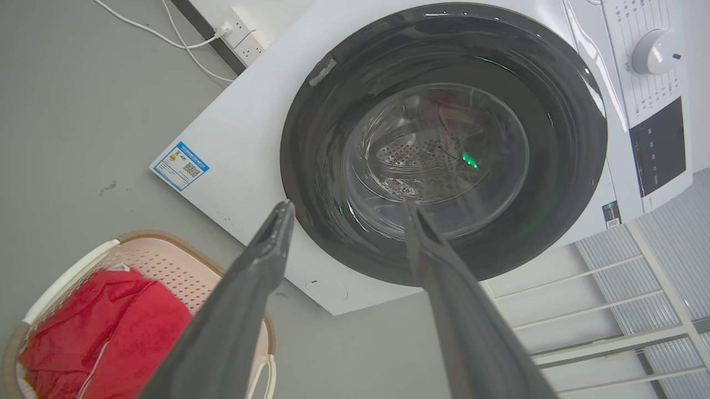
The photo places the point at x=219, y=165 at a depth of fifty-two centimetres.
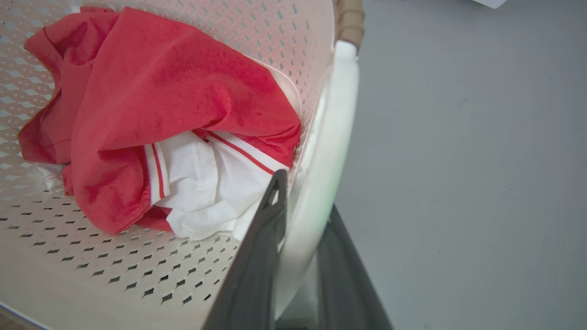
The photo places the point at x=378, y=19 at a depth of forty-three centimetres.
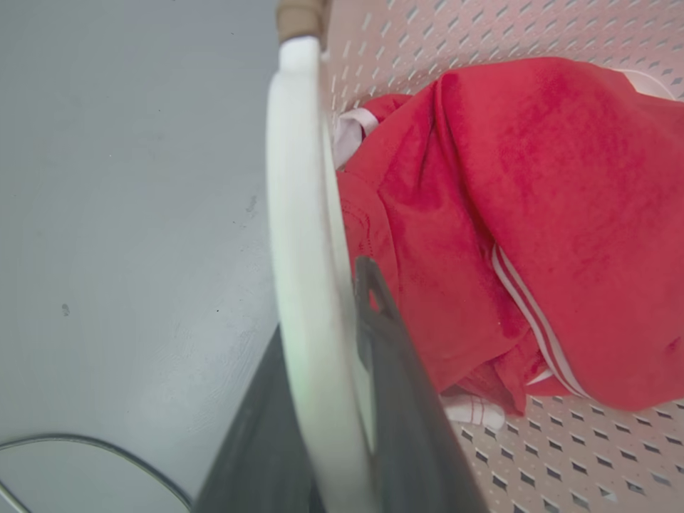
The photo places the point at x=553, y=218 at a depth of twenty centimetres.
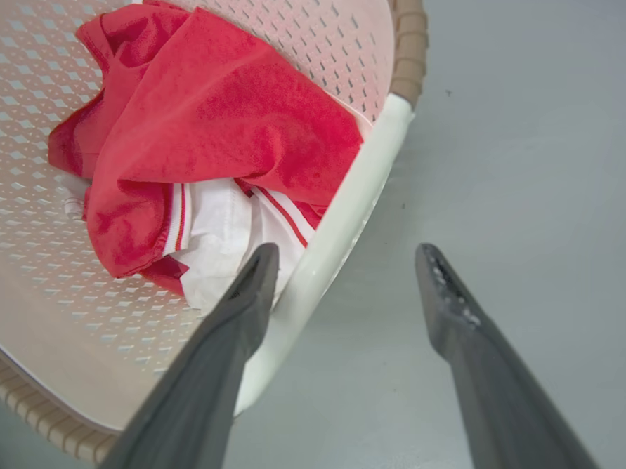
The photo places the point at x=547, y=220 at a depth of twenty-seven centimetres.
